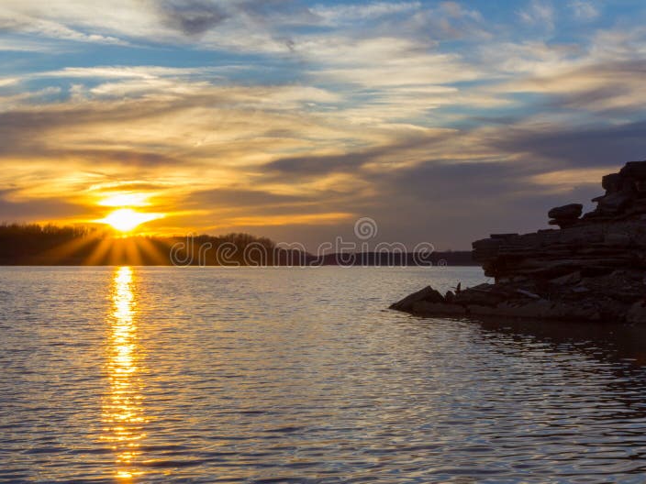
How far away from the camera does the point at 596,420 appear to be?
69.2ft

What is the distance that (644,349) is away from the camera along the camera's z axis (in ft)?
125

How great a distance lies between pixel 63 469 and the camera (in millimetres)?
15920

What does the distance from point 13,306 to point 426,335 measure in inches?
1900

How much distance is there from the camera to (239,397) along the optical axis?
24.9 m

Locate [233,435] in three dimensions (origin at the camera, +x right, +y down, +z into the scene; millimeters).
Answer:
(-2353, 5103, 19206)

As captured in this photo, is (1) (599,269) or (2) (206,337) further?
(1) (599,269)

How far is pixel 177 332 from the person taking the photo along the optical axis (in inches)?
1977

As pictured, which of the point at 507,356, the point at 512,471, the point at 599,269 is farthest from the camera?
the point at 599,269

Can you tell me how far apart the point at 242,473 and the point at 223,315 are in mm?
50979

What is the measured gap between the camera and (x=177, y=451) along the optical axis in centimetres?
1762

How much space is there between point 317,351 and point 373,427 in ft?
61.2

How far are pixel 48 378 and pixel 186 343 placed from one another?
46.2 ft

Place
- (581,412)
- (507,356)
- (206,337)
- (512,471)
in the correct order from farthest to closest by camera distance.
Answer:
(206,337), (507,356), (581,412), (512,471)

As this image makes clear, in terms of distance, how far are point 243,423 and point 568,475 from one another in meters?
9.11

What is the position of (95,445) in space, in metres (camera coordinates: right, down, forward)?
(-5.68, 5.10, 18.19)

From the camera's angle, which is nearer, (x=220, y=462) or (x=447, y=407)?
(x=220, y=462)

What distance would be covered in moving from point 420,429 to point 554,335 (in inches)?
1163

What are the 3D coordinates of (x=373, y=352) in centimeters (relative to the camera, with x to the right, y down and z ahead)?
(265, 577, 3825)

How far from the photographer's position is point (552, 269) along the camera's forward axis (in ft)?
204

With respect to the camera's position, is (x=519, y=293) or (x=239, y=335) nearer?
(x=239, y=335)

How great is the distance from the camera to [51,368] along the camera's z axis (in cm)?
3186

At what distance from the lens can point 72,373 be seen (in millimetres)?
30513
